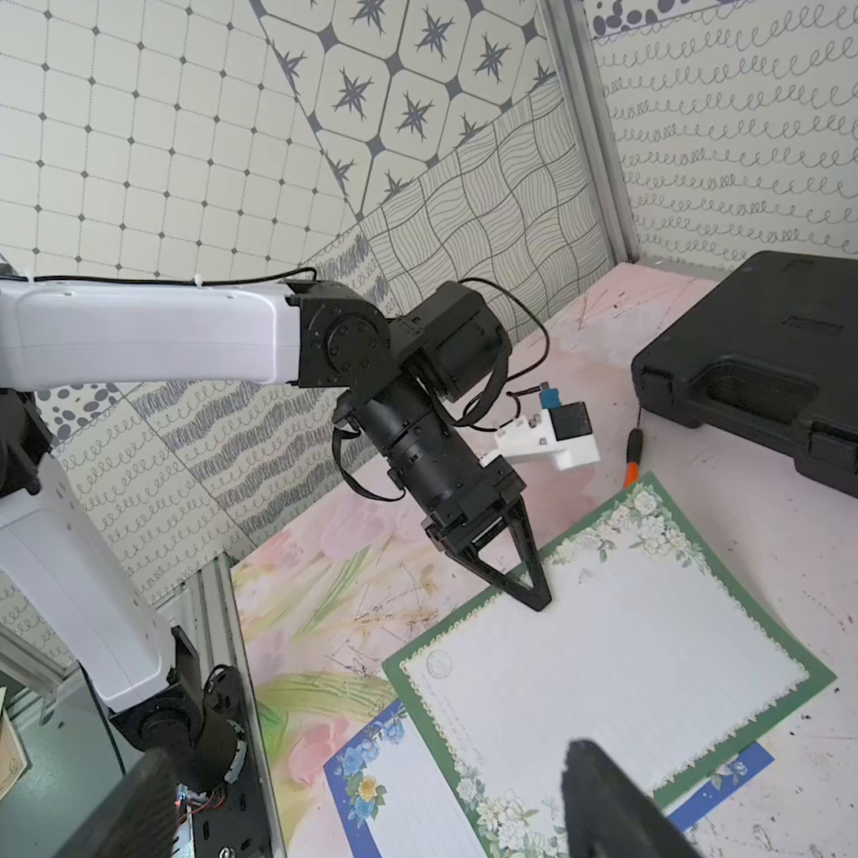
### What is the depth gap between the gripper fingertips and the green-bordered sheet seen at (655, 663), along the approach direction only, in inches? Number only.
9.6

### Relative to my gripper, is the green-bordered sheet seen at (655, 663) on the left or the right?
right

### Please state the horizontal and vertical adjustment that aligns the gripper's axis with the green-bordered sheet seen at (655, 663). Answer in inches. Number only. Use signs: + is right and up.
(8.5, -8.6)

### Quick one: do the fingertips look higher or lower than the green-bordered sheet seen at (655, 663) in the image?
lower

